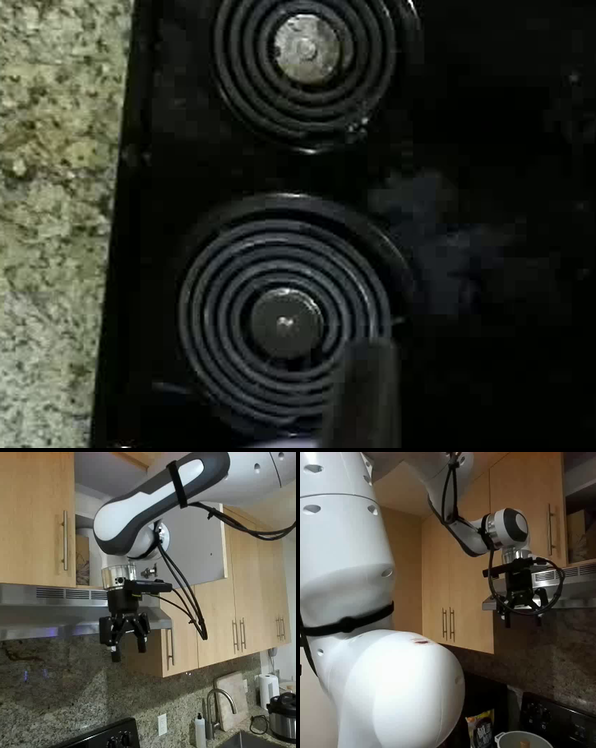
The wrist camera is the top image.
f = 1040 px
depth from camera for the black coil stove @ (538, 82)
0.685 m
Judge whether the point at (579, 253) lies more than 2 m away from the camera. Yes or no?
no
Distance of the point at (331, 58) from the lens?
0.701 m
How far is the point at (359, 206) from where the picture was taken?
0.735 m
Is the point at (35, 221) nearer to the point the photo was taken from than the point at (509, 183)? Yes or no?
no
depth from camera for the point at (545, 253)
0.714 m
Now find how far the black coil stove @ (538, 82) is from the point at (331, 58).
0.138 m
